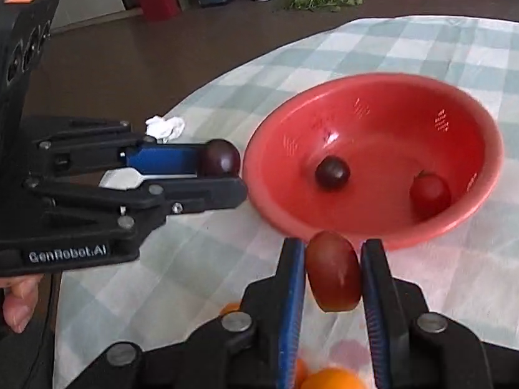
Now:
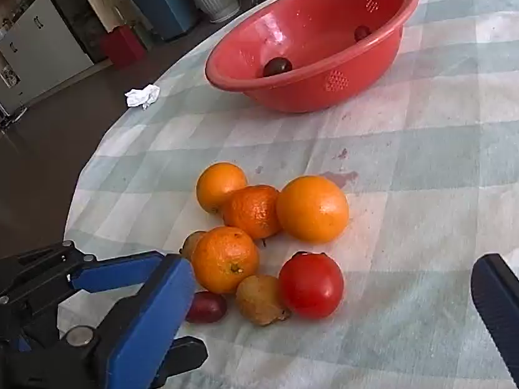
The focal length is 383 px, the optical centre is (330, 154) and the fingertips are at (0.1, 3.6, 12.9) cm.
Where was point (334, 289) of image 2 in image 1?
out of view
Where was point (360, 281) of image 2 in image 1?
out of view
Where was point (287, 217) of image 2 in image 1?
out of view
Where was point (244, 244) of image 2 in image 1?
out of view
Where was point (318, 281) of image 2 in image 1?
out of view
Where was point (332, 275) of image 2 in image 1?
out of view
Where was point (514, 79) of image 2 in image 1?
out of view
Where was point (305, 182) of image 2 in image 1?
[335, 381]
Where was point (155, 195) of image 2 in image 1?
[165, 282]
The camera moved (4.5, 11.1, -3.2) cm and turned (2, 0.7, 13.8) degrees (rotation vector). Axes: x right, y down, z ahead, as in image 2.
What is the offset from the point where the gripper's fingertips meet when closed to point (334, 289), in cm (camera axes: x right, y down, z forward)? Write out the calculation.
Same point in image 1: out of view, so can't triangulate
Depth by eye ≈ 16.9 cm
Right of the camera ≈ 0.2 cm
Down from the camera ≈ 6.2 cm
From the fingertips = (right, down, depth) - fingertips = (0.2, 6.2, 16.9) - (0.1, 3.6, 12.9) = (0.1, 2.6, 4.0) cm
Between the fingers? no
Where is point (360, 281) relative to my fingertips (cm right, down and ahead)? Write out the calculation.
Same point in image 1: out of view, so can't triangulate
Depth by eye ≈ 18.7 cm
Right of the camera ≈ 1.5 cm
Down from the camera ≈ 6.5 cm
From the fingertips = (right, down, depth) - fingertips = (1.5, 6.5, 18.7) - (0.1, 3.6, 12.9) = (1.4, 2.9, 5.8) cm
Between the fingers? no
